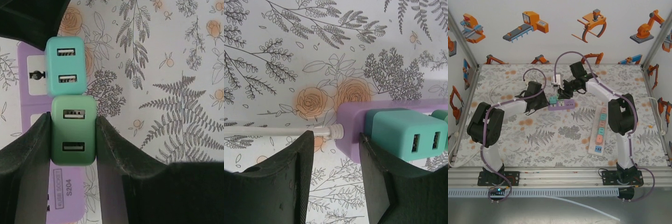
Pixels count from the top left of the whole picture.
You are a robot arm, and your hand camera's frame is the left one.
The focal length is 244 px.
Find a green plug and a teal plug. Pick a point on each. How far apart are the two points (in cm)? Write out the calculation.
Green plug: at (73, 133), depth ≈ 13.6 cm
Teal plug: at (65, 66), depth ≈ 16.3 cm
Offset across the image ≈ 4.1 cm
Depth offset = 16.3 - 13.6 = 2.7 cm
Distance = √(offset across the image² + depth offset²) = √(4.1² + 2.7²) = 4.9 cm
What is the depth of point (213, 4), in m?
0.268
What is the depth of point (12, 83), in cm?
23.2
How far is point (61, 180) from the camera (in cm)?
20.6
